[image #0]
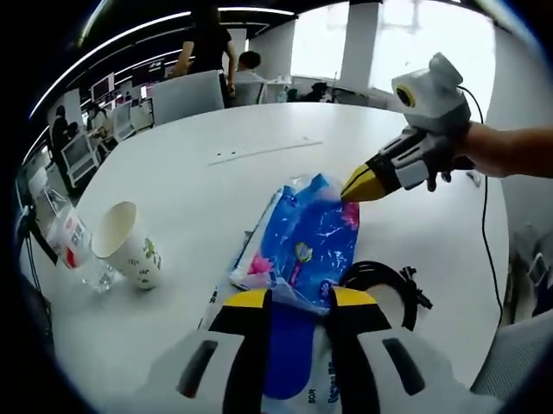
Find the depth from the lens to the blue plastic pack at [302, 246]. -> The blue plastic pack at [302, 246] sits about 6.5in away.
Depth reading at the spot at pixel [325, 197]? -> It's about 7.7in away.
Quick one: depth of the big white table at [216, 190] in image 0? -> About 11.0in.
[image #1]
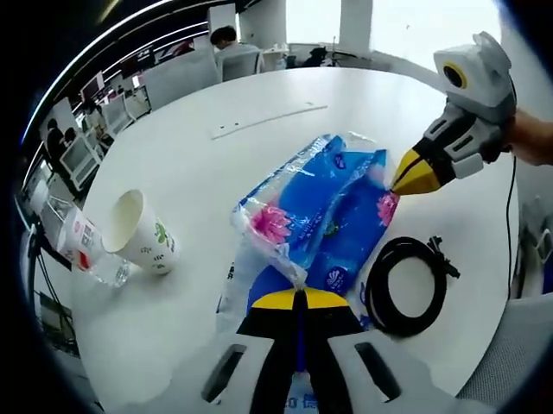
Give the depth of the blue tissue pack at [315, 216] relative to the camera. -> It's 5.6in away.
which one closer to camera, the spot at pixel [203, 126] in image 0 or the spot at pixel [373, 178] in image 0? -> Pretty sure it's the spot at pixel [373, 178] in image 0.
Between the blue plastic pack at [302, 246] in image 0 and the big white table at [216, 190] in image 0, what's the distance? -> My estimate is 7.5in.
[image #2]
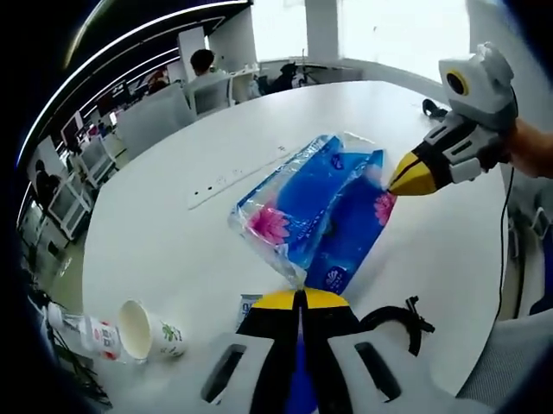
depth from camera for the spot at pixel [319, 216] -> The spot at pixel [319, 216] sits about 5.5in away.
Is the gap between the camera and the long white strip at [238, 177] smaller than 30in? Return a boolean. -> true
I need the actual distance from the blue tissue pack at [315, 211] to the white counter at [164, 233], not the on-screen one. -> Close to 12.3in.
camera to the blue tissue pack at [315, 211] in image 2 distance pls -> Maybe 5.7in.
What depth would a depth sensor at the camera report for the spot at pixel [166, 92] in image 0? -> Approximately 27.5in.
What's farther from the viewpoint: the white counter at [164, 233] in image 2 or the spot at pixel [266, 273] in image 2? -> The white counter at [164, 233] in image 2 is the farther one.
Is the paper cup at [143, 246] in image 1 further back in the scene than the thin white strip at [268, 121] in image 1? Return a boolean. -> false
